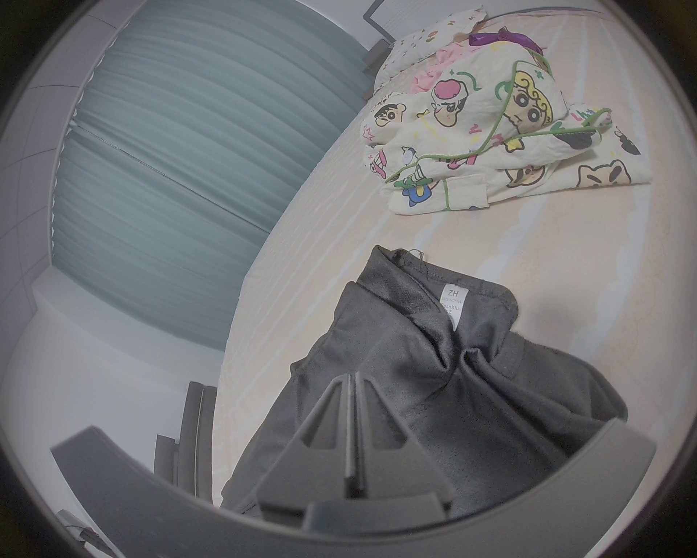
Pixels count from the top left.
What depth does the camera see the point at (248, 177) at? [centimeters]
Somewhere near 119.1 centimeters.

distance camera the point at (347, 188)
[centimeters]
39.3 centimeters.

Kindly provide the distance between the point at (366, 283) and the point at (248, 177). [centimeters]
It's about 147.2 centimeters.

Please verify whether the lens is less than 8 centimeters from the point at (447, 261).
No

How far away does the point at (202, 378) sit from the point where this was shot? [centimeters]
Approximately 163.4 centimeters.

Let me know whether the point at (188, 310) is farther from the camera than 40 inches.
Yes

